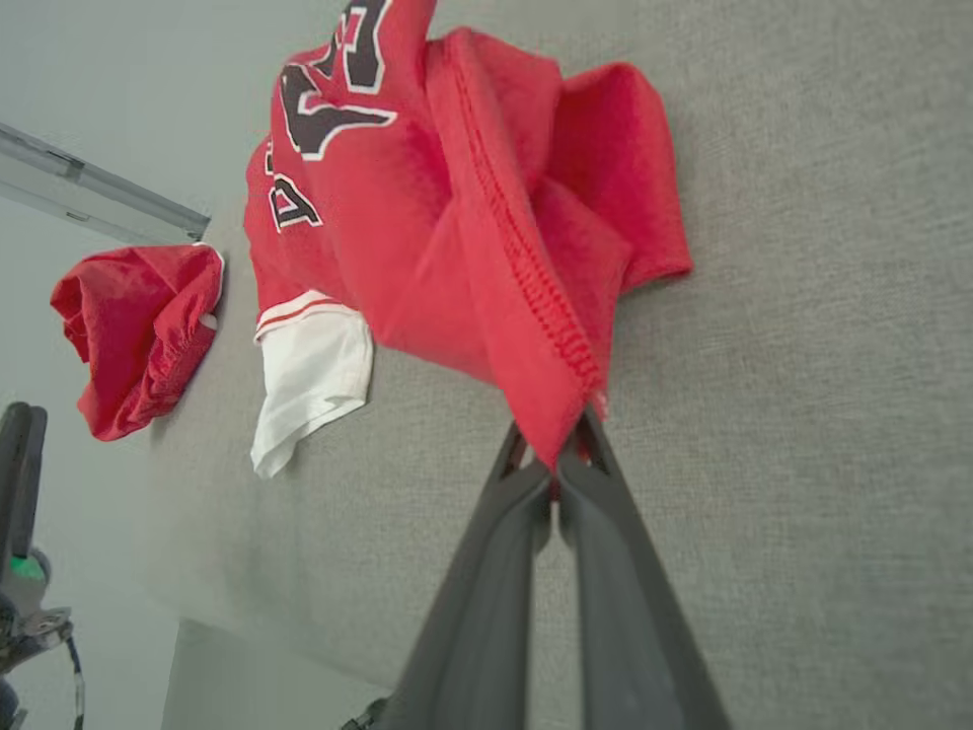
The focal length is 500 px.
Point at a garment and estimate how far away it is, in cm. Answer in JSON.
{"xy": [137, 297], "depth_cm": 45.3}
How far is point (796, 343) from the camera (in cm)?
16.0
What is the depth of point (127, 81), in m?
0.832
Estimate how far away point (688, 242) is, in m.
0.189
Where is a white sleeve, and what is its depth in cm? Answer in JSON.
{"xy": [317, 351], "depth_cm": 30.8}
